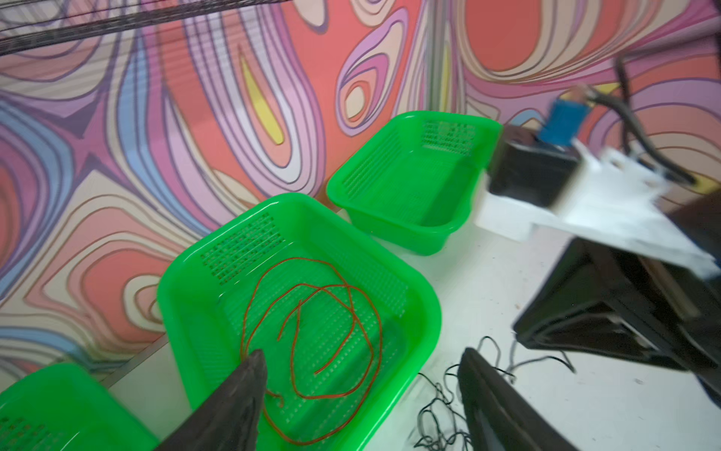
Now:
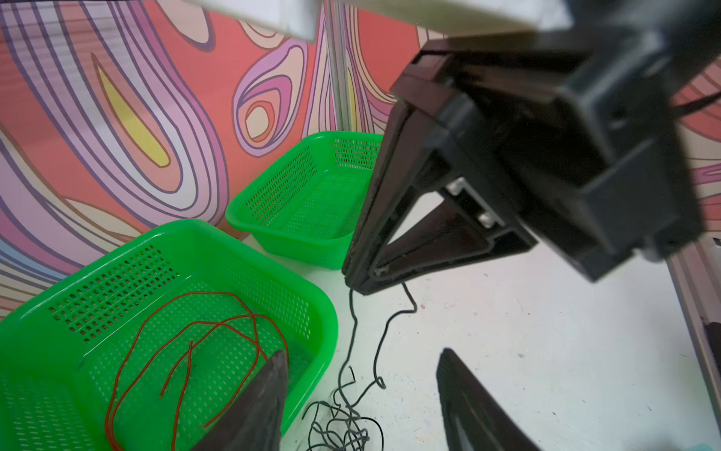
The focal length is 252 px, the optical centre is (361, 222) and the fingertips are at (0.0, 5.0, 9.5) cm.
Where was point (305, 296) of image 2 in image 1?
[406, 279]
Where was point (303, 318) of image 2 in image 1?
[399, 298]
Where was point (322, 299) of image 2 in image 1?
[426, 287]
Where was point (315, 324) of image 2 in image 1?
[415, 308]
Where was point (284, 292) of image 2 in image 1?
[383, 272]
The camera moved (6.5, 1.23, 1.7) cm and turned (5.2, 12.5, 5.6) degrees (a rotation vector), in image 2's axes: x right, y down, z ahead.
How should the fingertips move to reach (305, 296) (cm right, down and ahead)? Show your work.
In image 1: (406, 279)
Lens distortion: small
With the camera's turn undone = (406, 279) rotated by (-5.2, -12.5, -5.6) degrees = (358, 300)
Parallax in x = 358 - 305 = 53 px
Pixels from centre = 358 - 361 = -3 px
Depth = (focal length · move right - pixels from centre · move ahead) / parallax = (252 · 6.5 - (-3) · 1.7) / 53 = (1638 - (-5.1)) / 53 = 1643.1 / 53 = 31.0 cm
Right of the camera ≈ -7.0 cm
Down from the camera ≈ 8.6 cm
Offset = (right, down, depth) - fingertips = (-7.0, 8.6, 31.0) - (0.0, 5.0, 9.5) = (-7.0, 3.6, 21.5) cm
Between the fingers? no
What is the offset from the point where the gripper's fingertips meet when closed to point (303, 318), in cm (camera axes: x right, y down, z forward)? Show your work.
In image 1: (399, 298)
Lens distortion: small
With the camera's turn undone = (399, 298) rotated by (-5.2, -12.5, -5.6) degrees = (353, 321)
Parallax in x = 353 - 303 = 50 px
Pixels from centre = 353 - 361 = -8 px
Depth = (focal length · move right - pixels from centre · move ahead) / parallax = (252 · 6.5 - (-8) · 1.7) / 50 = (1638 - (-13.6)) / 50 = 1651.6 / 50 = 33.0 cm
Right of the camera ≈ -7.7 cm
Down from the camera ≈ 11.8 cm
Offset = (right, down, depth) - fingertips = (-7.7, 11.8, 33.0) - (0.0, 5.0, 9.5) = (-7.7, 6.8, 23.5) cm
Between the fingers? no
